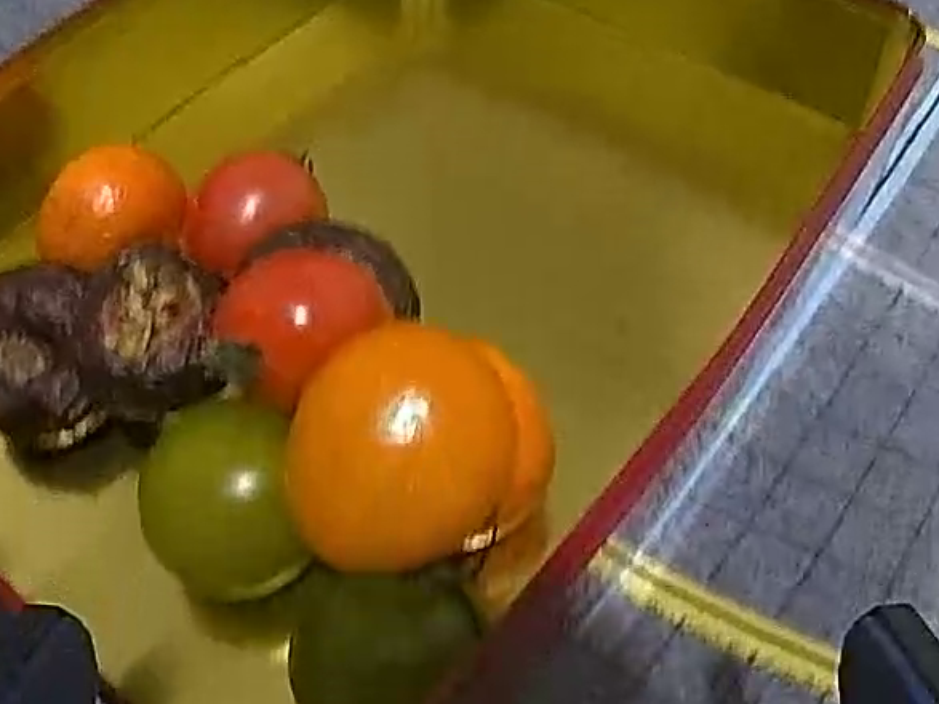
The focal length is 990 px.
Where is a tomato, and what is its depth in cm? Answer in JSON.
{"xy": [291, 304], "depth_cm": 16.3}
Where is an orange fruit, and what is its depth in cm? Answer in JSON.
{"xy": [407, 428], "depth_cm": 14.2}
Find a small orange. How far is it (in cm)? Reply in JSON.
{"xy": [114, 197], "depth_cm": 20.3}
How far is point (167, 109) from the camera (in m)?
0.266
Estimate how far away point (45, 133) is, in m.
0.233
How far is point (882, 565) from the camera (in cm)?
18.2
